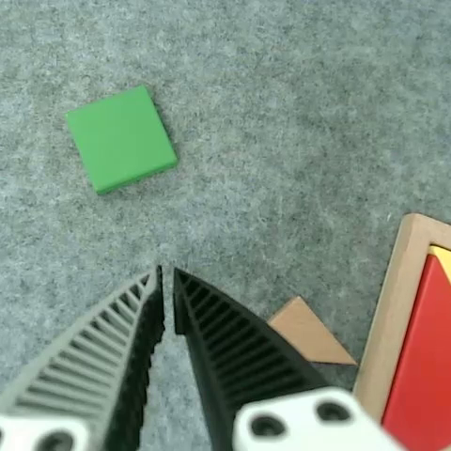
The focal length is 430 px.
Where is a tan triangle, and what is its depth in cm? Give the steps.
Pixel: (308, 334)
Endpoints: (281, 307), (332, 363)
Span in pixels = √((332 - 281)² + (363 - 307)²) = 76 px
Physical span ≈ 3.0 cm
Depth = focal length × physical span / span in pixels = 430 × 3.0 / 76 = 17.0 cm
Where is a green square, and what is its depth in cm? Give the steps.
Pixel: (120, 137)
Endpoints: (80, 155), (162, 123)
Span in pixels = √((162 - 80)² + (155 - 123)²) = 88 px
Physical span ≈ 3.6 cm
Depth = focal length × physical span / span in pixels = 430 × 3.6 / 88 = 17.6 cm
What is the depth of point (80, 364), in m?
0.091
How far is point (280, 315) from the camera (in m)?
0.166
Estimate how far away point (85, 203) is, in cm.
17.5
